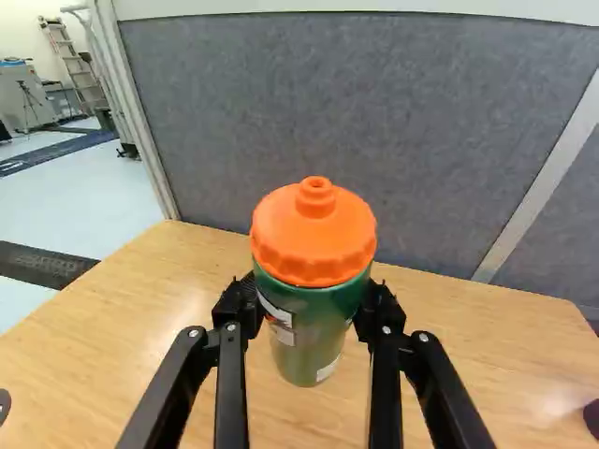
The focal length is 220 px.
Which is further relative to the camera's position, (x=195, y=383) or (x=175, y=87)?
(x=175, y=87)

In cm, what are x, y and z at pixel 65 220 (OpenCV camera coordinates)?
(-214.0, -12.0, 191.5)

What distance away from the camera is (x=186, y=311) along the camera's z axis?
1.422 feet

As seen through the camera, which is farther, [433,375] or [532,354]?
[532,354]

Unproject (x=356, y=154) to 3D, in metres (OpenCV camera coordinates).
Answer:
(0.098, -0.162, 0.456)

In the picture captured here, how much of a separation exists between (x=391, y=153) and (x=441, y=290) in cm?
31.7

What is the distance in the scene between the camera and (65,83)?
441.0 cm

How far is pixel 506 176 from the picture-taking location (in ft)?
1.339

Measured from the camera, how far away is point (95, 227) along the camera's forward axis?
183.5cm

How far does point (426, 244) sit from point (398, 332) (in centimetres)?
46.6

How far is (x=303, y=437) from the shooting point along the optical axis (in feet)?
0.956

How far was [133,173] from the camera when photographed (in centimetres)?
272.5

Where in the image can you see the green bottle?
[313, 327]

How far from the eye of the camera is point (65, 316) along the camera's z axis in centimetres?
41.1

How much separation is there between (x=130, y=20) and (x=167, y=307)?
1.860 ft

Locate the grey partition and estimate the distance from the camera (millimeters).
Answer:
(374, 122), 415 millimeters

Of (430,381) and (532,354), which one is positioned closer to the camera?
(430,381)

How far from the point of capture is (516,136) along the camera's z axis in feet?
1.215

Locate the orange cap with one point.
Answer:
(315, 234)

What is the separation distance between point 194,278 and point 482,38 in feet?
2.186
